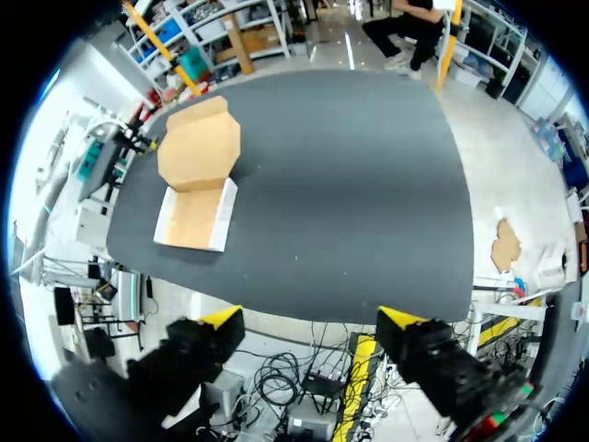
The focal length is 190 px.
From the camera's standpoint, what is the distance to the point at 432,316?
270 millimetres

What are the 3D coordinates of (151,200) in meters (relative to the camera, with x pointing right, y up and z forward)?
(-0.487, 0.113, 0.445)

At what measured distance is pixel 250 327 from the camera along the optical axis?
103.4 centimetres

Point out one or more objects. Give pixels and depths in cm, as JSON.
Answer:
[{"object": "box", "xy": [198, 180], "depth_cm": 36.0}]

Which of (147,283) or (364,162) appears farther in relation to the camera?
(147,283)

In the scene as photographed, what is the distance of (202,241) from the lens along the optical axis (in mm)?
370

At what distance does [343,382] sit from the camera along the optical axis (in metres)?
0.807

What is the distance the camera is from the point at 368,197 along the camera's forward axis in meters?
0.335

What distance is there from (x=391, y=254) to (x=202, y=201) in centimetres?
41.1

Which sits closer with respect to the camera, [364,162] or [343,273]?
[343,273]

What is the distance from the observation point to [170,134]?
12.92 inches

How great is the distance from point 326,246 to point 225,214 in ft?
0.670

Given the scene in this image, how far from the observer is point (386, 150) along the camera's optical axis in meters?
0.352

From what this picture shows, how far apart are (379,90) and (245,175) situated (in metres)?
0.437

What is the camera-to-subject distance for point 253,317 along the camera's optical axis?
1.047 metres

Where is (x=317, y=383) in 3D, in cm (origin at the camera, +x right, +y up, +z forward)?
(5.4, -78.8, 81.5)

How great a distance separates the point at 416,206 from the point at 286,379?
1038 mm

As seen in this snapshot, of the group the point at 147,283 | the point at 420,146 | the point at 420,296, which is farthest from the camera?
the point at 147,283
